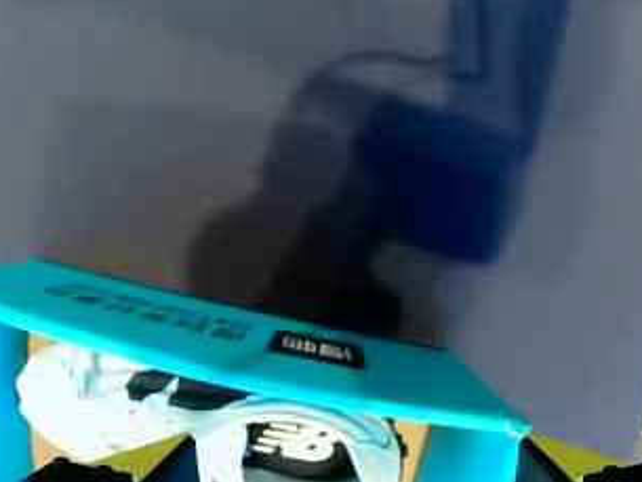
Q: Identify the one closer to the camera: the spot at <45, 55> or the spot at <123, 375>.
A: spot at <123, 375>
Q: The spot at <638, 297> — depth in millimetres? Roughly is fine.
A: 329
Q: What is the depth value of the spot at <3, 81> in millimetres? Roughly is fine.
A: 333
